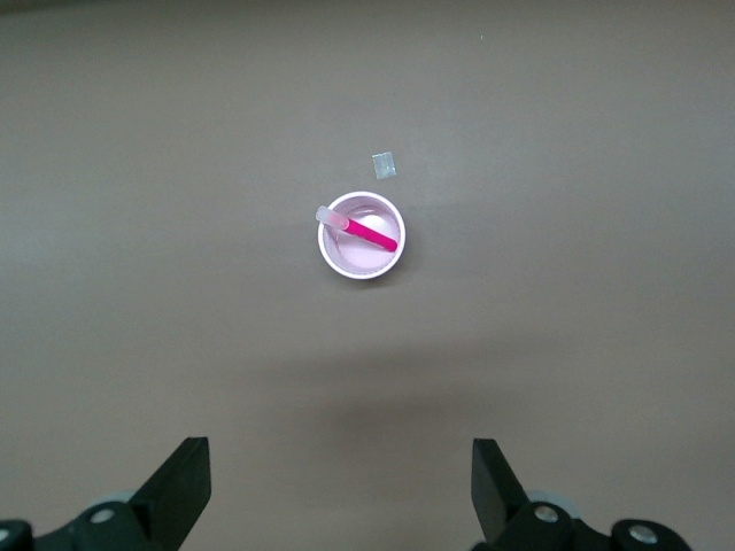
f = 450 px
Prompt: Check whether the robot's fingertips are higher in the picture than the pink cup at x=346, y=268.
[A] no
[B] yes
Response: [A]

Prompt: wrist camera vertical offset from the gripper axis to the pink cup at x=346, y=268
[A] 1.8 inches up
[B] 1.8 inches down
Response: [A]

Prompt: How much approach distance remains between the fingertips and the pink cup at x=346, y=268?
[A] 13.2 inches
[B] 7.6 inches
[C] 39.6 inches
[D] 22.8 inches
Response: [A]

